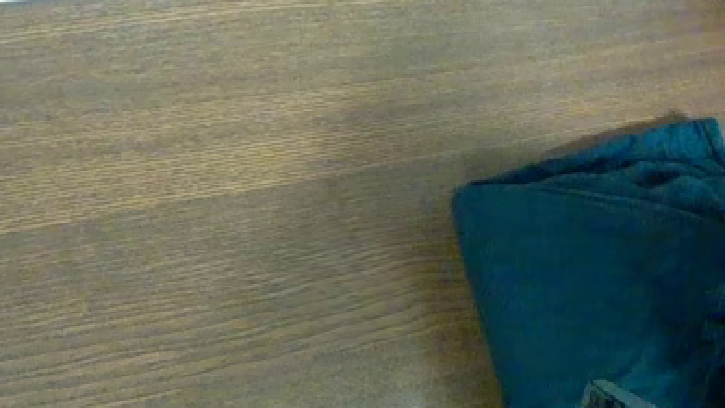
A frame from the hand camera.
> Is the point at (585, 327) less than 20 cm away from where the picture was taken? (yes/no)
No.
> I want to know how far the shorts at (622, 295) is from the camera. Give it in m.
Roughly 0.389 m from the viewpoint.
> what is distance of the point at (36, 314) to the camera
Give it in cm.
Roughly 30.4 cm.
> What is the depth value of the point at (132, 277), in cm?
Approximately 32.5 cm.
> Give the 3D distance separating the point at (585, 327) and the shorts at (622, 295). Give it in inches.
approx 1.3 in
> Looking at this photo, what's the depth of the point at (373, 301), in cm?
The point at (373, 301) sits about 36.4 cm away.
